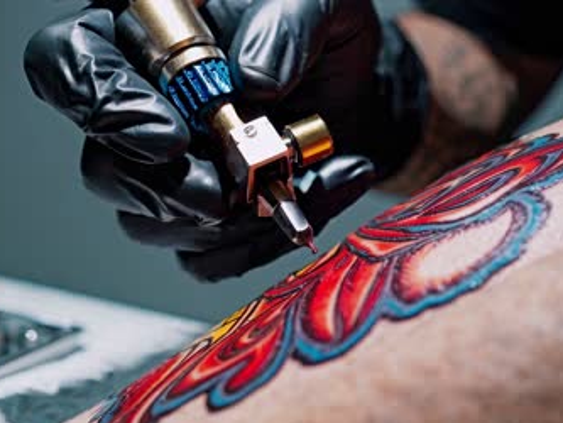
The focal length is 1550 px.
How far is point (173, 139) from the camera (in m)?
0.622
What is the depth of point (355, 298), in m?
0.534
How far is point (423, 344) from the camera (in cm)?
47.2
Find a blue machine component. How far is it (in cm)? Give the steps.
Position in the image: (200, 90)
Endpoints: (180, 110), (225, 61)
Span in pixels = sqrt((225 - 180)^2 + (110 - 61)^2) = 67 px
Real span ≈ 2.6 cm
Depth = focal length * real span / span in pixels = 1550 * 2.6 / 67 = 60.1 cm
